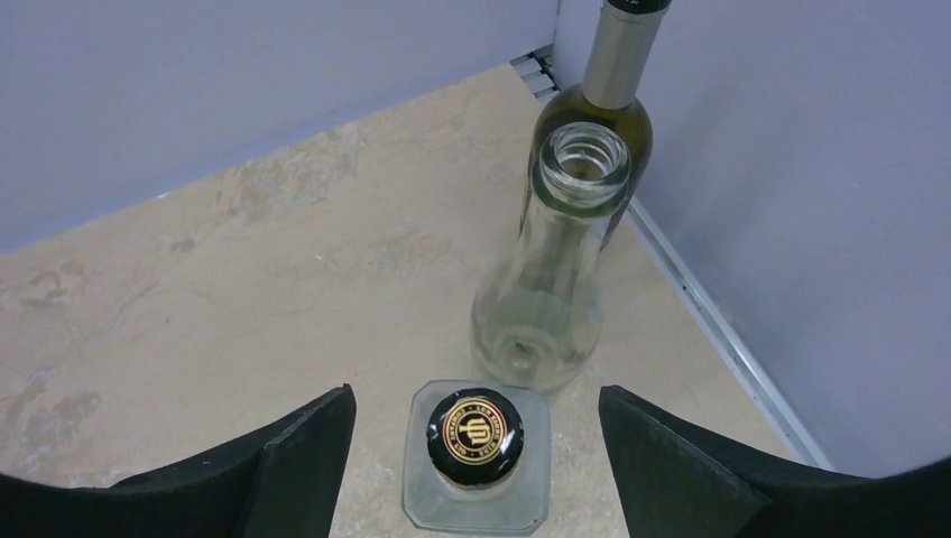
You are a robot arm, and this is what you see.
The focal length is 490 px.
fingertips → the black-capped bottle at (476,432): 0.01m
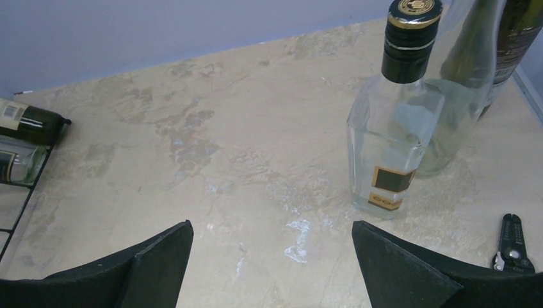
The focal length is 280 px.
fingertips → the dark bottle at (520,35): 0.33m
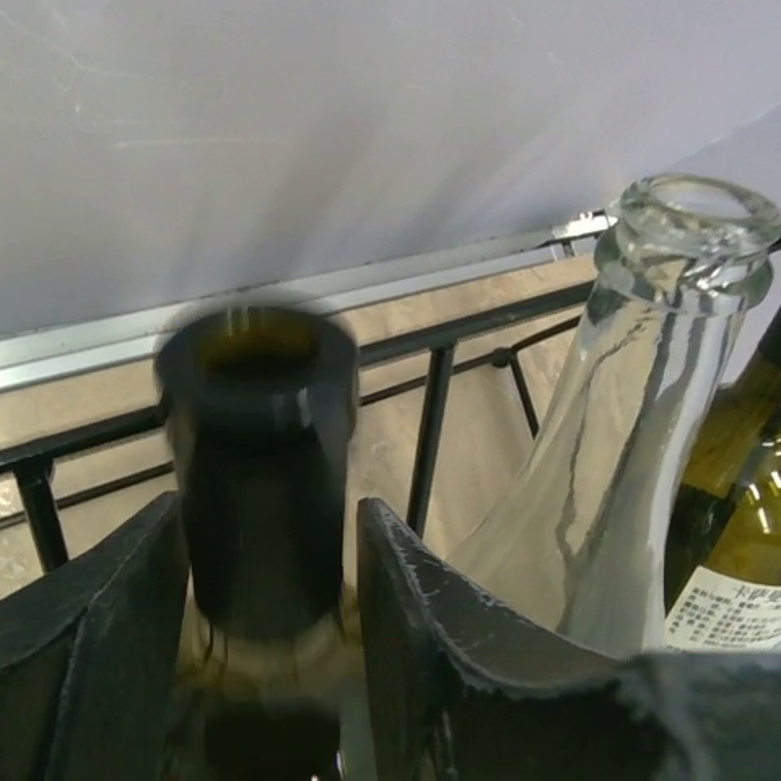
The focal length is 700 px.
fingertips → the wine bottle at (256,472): 0.05m
